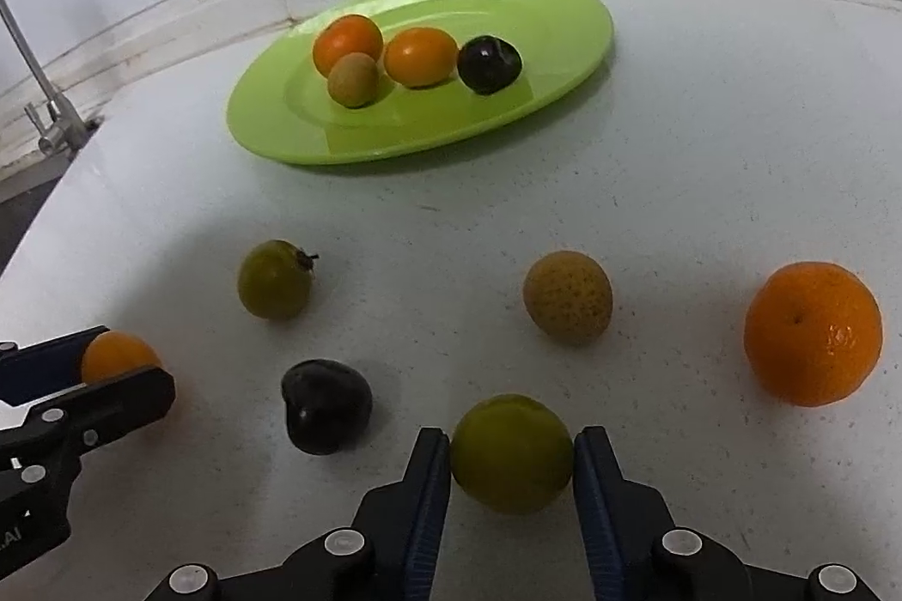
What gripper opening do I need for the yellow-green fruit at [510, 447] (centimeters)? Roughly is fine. 3
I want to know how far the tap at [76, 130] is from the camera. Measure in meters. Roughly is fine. 0.34
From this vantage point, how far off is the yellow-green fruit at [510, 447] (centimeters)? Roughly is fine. 11
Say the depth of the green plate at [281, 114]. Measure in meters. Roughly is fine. 0.25
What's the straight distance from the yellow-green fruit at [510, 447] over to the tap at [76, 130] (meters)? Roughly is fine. 0.49
